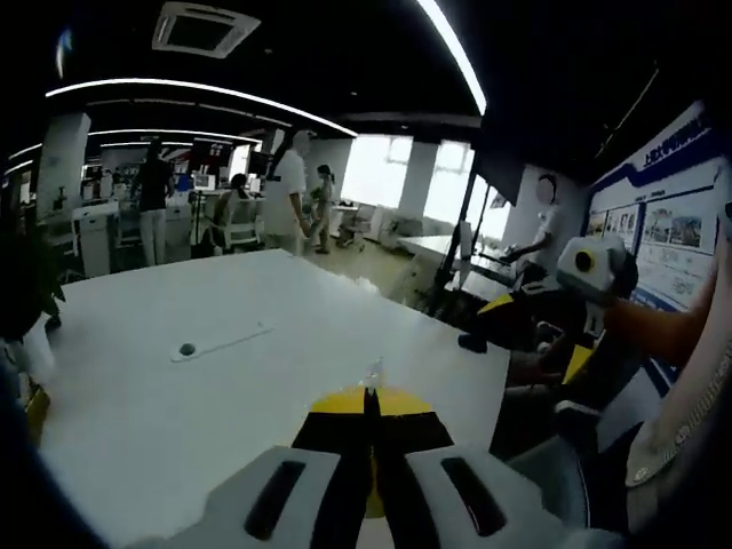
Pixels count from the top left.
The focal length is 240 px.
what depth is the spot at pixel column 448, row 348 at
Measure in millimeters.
It's about 663 mm away.
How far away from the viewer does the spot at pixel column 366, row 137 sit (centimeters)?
That's 528.9 cm.
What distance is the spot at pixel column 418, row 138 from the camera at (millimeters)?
Close to 4713 mm.
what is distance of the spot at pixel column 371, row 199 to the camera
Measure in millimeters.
I'd say 5453 mm.
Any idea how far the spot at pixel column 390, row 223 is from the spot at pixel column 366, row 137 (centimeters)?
233.9 cm or so.
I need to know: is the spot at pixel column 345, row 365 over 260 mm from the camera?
yes
